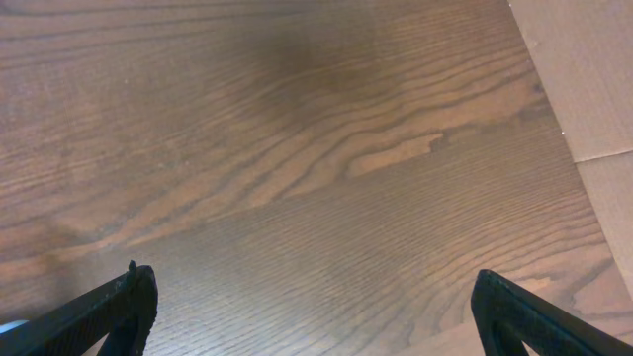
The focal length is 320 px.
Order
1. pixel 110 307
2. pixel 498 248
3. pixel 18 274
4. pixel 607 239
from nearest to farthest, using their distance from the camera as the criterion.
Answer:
1. pixel 110 307
2. pixel 18 274
3. pixel 498 248
4. pixel 607 239

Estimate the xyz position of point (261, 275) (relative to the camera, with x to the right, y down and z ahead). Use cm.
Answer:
(-5.0, 9.5, 30.7)

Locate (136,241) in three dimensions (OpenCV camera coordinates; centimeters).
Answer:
(-16.3, 6.0, 29.4)

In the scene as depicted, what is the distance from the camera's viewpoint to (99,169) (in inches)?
11.74

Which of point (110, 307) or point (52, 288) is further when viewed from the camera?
point (52, 288)

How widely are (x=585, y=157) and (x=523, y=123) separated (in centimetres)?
8.9

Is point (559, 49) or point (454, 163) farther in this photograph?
point (559, 49)

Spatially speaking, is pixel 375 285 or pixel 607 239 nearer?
pixel 375 285

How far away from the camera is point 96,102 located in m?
0.307

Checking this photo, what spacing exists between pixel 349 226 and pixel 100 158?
0.249 m

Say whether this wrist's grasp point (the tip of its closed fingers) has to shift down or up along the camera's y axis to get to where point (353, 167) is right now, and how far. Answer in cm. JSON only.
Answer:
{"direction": "up", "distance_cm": 4.4}

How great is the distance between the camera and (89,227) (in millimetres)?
290

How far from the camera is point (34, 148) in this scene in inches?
11.50

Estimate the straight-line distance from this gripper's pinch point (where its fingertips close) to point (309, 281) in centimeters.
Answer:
22.9

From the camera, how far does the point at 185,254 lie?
0.299 m

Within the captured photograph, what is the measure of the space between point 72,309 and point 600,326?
0.495 m

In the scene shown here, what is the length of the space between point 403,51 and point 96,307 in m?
0.377

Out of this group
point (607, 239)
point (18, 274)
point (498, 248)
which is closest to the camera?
point (18, 274)

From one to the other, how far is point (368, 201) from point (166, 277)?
208 millimetres

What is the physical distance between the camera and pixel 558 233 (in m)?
0.367

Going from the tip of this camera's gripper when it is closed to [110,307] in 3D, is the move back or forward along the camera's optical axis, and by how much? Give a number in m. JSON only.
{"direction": "back", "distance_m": 0.020}

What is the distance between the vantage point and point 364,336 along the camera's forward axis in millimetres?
314

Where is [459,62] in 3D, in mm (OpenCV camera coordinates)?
(173, -135, 379)

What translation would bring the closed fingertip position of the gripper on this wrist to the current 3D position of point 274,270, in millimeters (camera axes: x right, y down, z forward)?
(-38, 56, 215)

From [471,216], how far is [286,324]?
227 mm

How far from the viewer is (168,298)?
0.956 feet

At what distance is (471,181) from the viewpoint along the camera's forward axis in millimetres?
358
